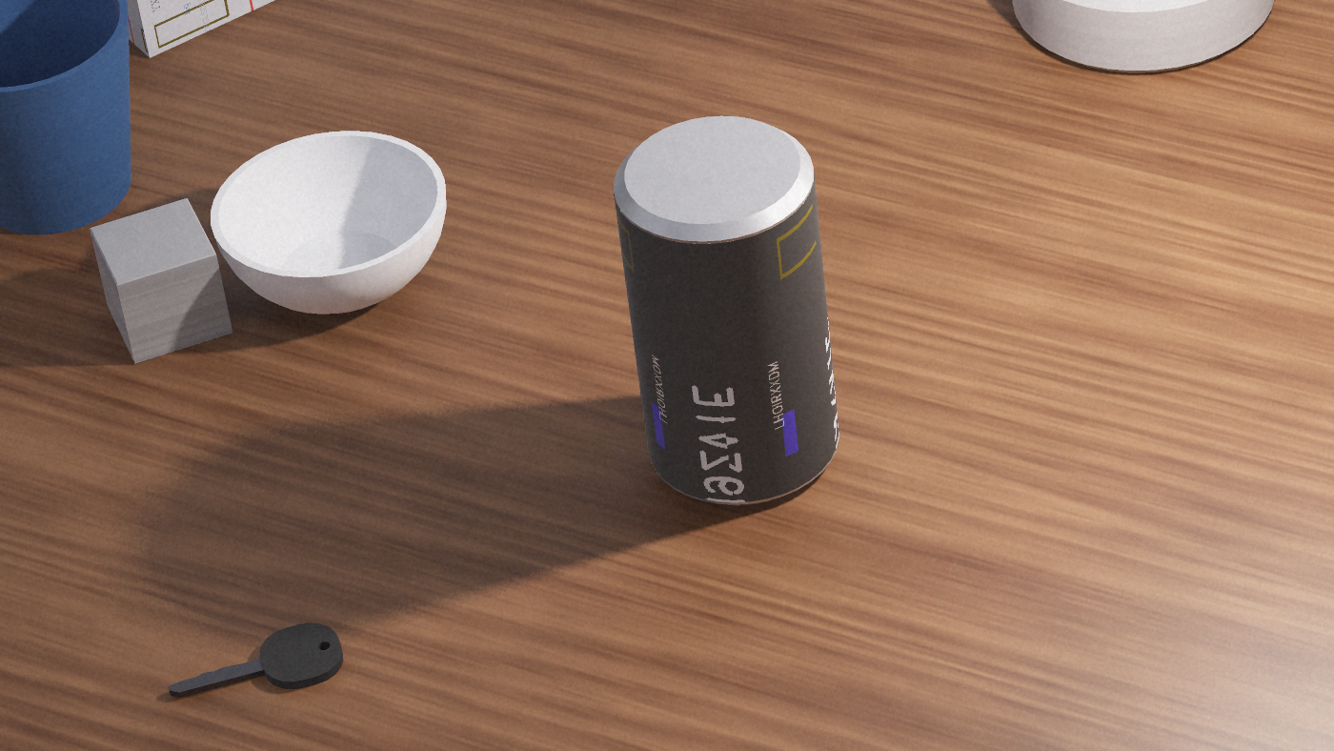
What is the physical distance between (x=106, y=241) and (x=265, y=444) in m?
0.10

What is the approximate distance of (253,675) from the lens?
1.42 m

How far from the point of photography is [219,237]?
1550 millimetres

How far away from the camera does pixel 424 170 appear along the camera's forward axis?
1.58m

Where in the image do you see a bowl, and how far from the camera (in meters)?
(331, 219), 1.598 meters

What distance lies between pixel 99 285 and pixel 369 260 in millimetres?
102

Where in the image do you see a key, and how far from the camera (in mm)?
(278, 661), 1422 mm

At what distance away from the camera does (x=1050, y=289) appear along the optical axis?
60.50 inches

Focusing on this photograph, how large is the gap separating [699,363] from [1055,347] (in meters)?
0.16

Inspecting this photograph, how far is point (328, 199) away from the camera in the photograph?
159.8 centimetres

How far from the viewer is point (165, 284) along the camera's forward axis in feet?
5.05

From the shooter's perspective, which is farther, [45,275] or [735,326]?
[45,275]

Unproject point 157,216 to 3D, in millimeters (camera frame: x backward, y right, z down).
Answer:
(-1559, -185, -58)

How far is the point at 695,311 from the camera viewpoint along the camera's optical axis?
4.612 feet

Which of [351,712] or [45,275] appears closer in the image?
[351,712]

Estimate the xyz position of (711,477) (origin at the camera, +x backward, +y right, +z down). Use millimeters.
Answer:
(-1453, 15, 35)

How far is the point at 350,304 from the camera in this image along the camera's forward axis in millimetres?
1543

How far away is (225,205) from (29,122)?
0.258ft
